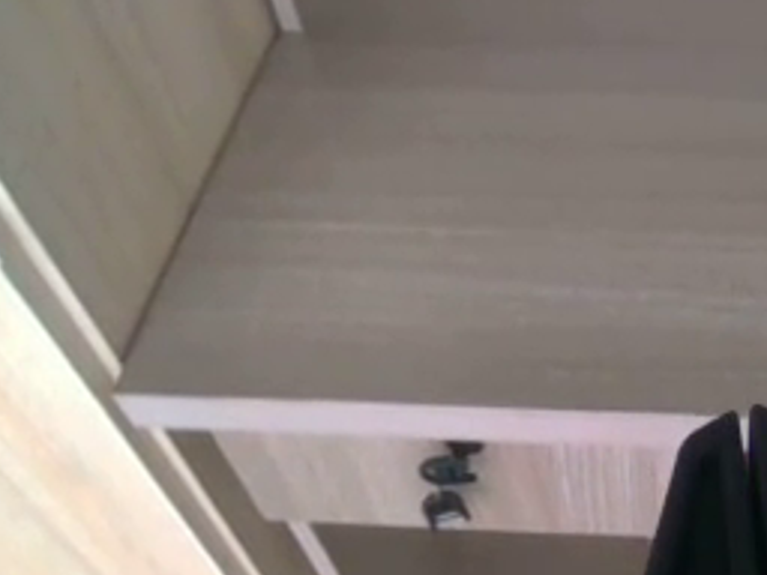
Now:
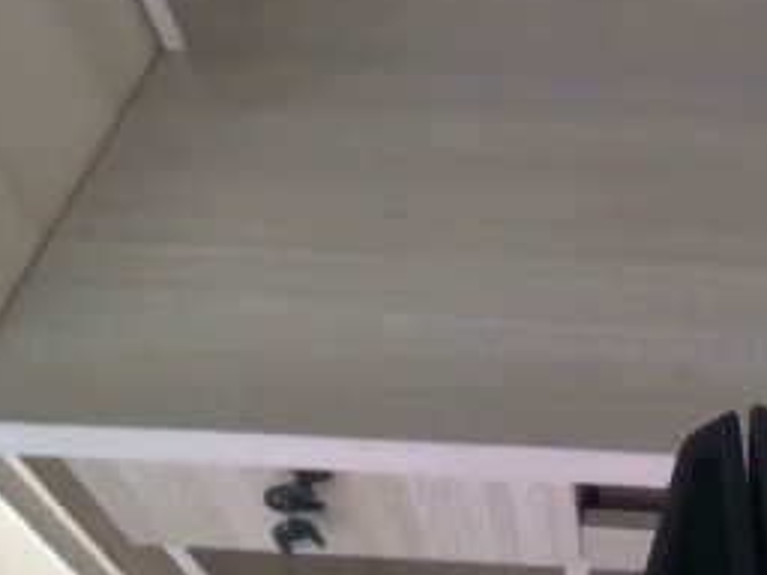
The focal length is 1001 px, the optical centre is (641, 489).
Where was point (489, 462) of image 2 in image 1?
[653, 431]
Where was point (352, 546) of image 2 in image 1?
[490, 519]
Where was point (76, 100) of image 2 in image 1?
[211, 80]
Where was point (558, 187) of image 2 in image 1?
[689, 162]
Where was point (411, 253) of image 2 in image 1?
[553, 228]
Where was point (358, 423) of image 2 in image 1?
[522, 394]
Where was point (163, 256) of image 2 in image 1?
[307, 233]
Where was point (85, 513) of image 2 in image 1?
[220, 490]
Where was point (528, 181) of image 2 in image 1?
[659, 157]
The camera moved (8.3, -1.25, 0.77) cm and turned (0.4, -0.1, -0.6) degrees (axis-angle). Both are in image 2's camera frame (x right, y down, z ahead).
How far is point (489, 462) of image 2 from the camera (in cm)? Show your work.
Same point in image 1: (653, 431)
Lens distortion: small
Without the rotation = (653, 431) rotated by (-0.4, 0.1, 0.6) degrees = (655, 438)
Parallax in x = 655 - 489 = 166 px
Pixels from centre = 655 - 641 = 14 px
Depth = (focal length × move right - pixels from centre × move ahead) / parallax = (1001 × 8.3 - 14 × 0.77) / 166 = (8308.3 - 10.78) / 166 = 8297.52 / 166 = 50.0 cm
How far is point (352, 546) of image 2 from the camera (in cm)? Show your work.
Same point in image 1: (490, 519)
Lens distortion: small
Without the rotation = (490, 519) rotated by (-0.4, 0.1, 0.6) degrees = (491, 524)
Parallax in x = 491 - 352 = 139 px
Pixels from centre = 491 - 641 = -150 px
Depth = (focal length × move right - pixels from centre × move ahead) / parallax = (1001 × 8.3 - (-150) × 0.77) / 139 = (8308.3 - (-115.5)) / 139 = 8423.8 / 139 = 60.6 cm
